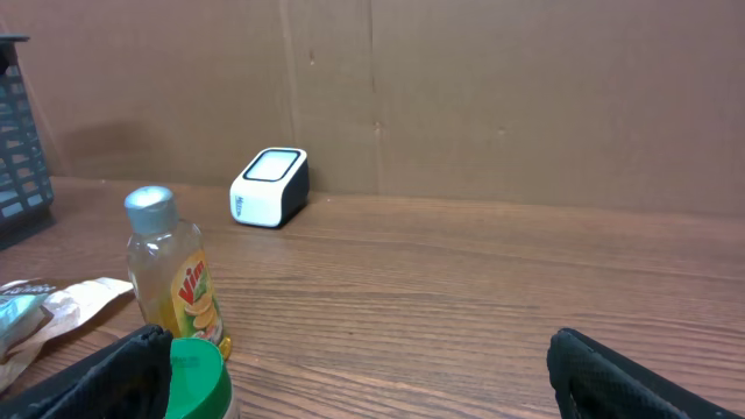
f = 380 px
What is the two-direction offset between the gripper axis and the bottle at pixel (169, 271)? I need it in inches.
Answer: left: 5.8, then down: 3.3
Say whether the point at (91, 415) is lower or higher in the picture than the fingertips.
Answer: lower
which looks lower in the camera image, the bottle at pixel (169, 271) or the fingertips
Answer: the fingertips
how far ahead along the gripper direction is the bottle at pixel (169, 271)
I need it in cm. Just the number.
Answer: 15.7
